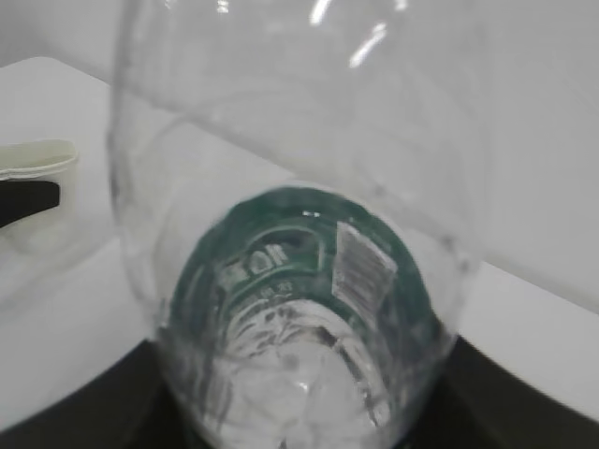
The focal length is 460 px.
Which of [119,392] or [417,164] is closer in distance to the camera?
[119,392]

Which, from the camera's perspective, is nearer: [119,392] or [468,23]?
[119,392]

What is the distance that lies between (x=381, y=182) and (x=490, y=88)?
0.135 meters

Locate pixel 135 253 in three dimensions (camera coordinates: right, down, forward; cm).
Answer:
(-16.8, 4.6, 46.6)

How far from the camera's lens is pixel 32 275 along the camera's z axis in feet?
1.455

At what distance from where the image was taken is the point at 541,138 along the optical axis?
1.377 feet

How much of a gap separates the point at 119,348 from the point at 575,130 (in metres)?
0.433

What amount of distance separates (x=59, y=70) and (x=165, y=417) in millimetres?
844

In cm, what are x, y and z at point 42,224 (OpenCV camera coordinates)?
(-27.9, 1.7, 49.8)

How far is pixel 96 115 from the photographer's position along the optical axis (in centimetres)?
68.1

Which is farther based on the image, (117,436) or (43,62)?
(43,62)

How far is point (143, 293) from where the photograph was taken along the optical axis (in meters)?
0.432

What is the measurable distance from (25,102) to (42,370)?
47.8 centimetres

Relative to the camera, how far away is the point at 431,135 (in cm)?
45.9

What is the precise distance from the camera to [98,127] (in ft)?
2.146

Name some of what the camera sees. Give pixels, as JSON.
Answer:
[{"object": "cup", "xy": [37, 162]}, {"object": "bottle", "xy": [299, 282]}]

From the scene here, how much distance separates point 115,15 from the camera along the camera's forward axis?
25.55 inches

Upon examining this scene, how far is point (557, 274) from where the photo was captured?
492 mm
